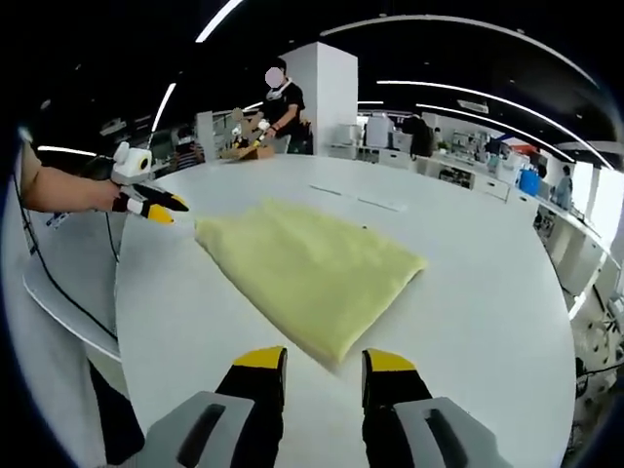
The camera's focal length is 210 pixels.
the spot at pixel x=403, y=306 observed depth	21.6 cm
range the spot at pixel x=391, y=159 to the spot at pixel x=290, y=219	228.0 cm
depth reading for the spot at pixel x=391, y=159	220.3 cm
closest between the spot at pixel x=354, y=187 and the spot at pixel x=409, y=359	the spot at pixel x=409, y=359
